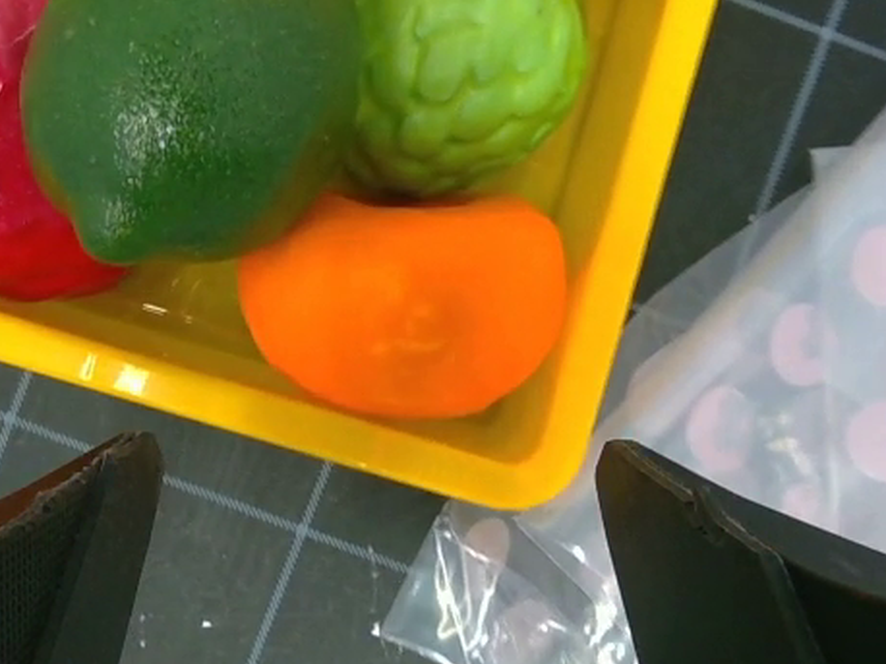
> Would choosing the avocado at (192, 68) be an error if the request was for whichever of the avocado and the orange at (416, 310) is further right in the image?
yes
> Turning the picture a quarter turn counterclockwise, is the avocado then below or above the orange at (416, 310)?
below
